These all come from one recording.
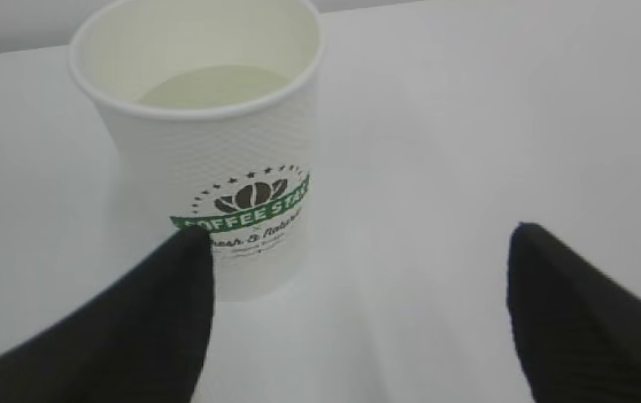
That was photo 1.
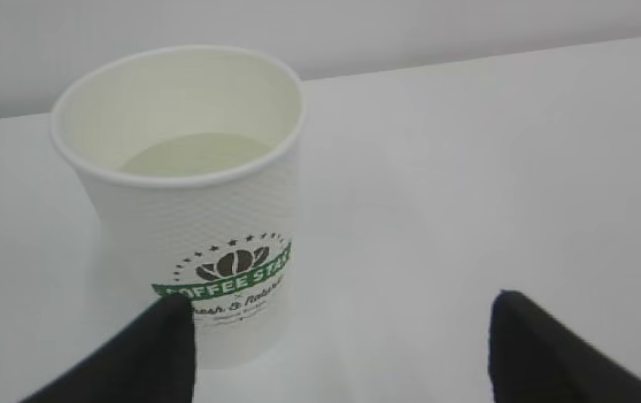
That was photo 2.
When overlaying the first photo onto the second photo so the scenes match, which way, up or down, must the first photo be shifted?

down

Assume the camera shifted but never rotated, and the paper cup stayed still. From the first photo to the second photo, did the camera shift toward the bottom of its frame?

no

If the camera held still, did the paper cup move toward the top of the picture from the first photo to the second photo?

no

